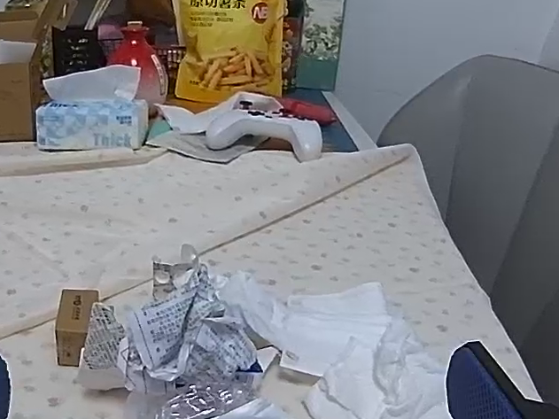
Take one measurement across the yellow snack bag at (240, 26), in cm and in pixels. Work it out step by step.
Real span ≈ 18.9 cm
Edges: (177, 24), (284, 28)
Span in the image = sqrt((284 - 177)^2 + (28 - 24)^2) = 107 px
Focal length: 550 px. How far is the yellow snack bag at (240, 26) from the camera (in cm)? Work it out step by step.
Depth = focal length * real span / span in the image = 550 * 18.9 / 107 = 97.1 cm
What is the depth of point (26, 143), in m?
0.716
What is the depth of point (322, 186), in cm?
59.1
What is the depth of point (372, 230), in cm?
53.5
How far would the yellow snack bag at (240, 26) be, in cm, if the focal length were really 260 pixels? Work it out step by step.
Depth = focal length * real span / span in the image = 260 * 18.9 / 107 = 45.9 cm
